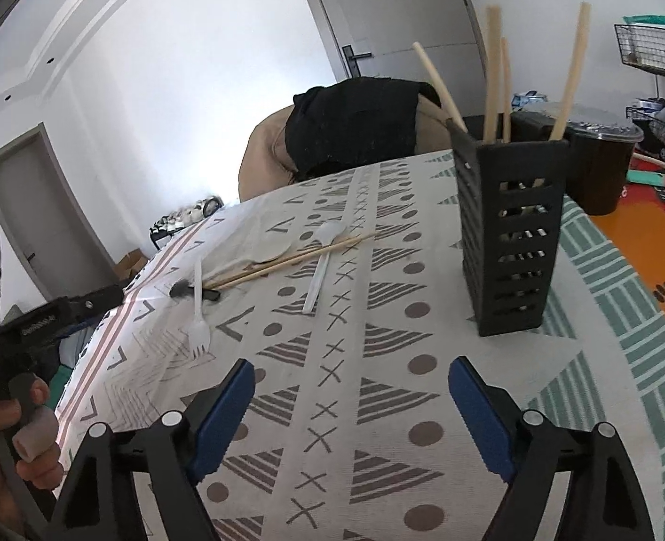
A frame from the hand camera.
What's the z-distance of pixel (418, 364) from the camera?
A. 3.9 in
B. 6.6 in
B. 6.6 in
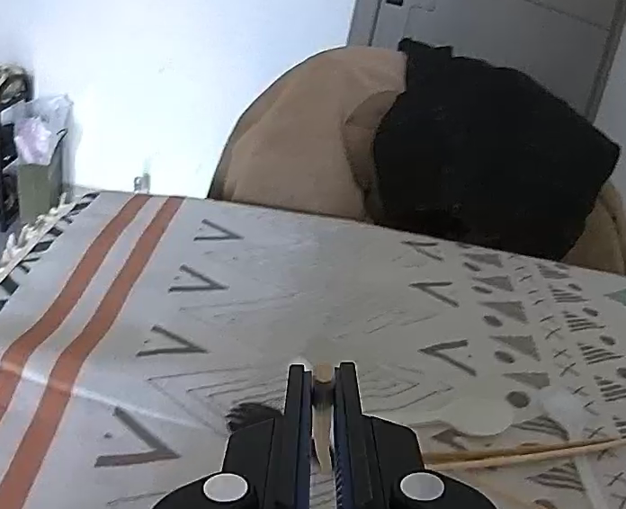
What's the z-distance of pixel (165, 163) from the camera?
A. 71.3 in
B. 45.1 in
A. 71.3 in
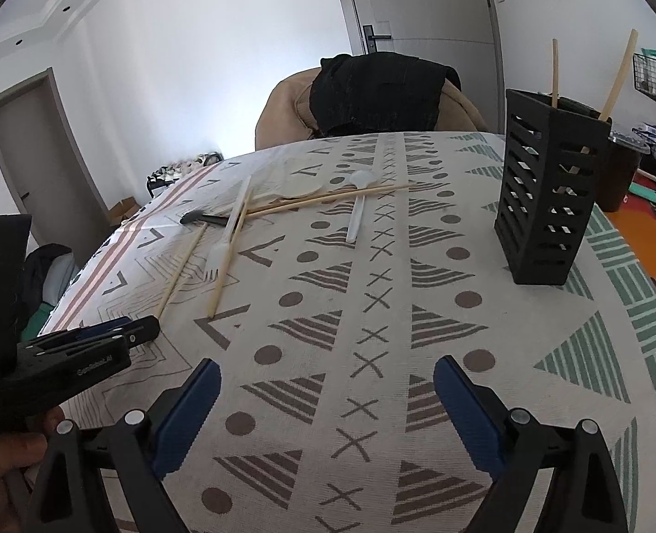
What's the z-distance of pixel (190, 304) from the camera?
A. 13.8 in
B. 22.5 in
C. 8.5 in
C. 8.5 in
